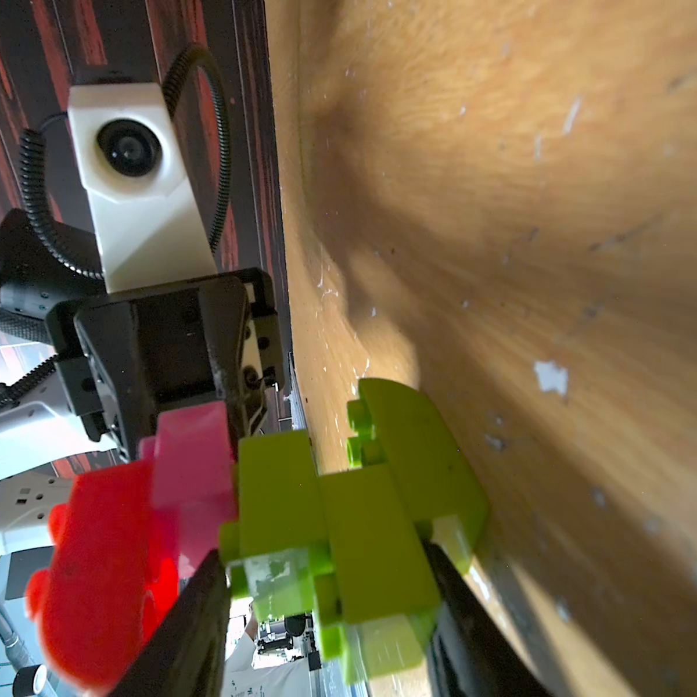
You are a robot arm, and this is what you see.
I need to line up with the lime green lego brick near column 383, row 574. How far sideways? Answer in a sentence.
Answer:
Lining my fingers up with the lime green lego brick near column 383, row 574 takes a sideways move of 0.5 in to the right.
